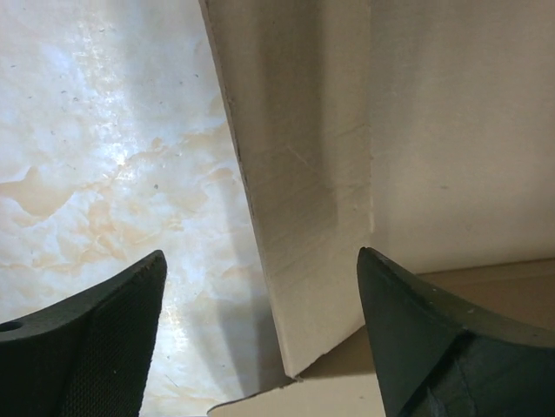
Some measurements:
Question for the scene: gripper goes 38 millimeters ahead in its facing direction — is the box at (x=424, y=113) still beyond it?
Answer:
yes
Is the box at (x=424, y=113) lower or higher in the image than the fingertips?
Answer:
higher
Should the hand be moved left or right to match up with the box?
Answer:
right
